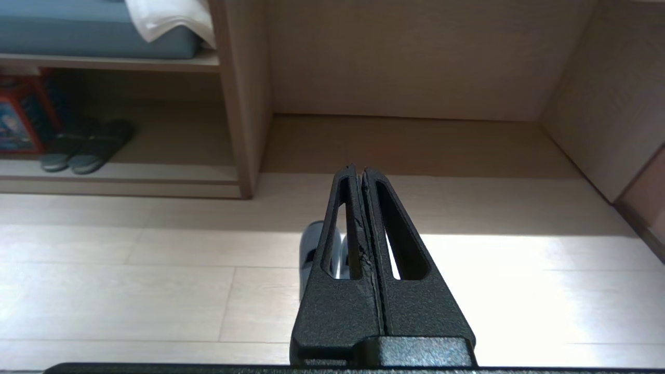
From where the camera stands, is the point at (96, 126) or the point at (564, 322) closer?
the point at (564, 322)

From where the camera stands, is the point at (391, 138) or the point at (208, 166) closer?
the point at (208, 166)

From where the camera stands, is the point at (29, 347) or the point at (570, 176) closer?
the point at (29, 347)

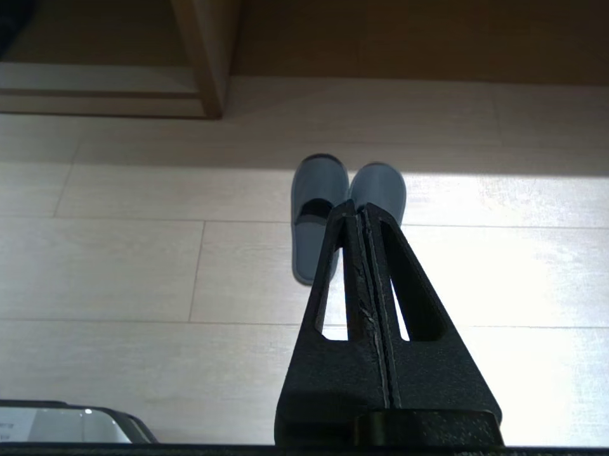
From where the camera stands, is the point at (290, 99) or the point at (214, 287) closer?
the point at (214, 287)

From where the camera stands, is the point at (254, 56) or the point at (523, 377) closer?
the point at (523, 377)

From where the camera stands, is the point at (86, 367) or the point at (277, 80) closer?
the point at (86, 367)

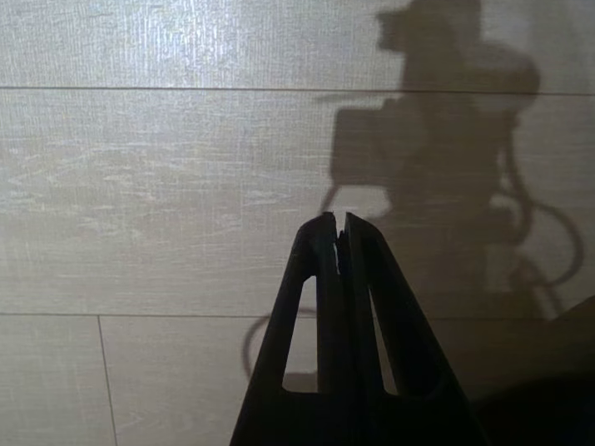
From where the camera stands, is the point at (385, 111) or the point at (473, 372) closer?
the point at (385, 111)

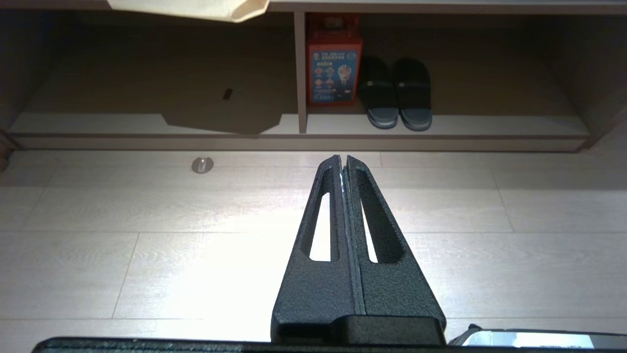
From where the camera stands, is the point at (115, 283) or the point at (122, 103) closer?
the point at (115, 283)

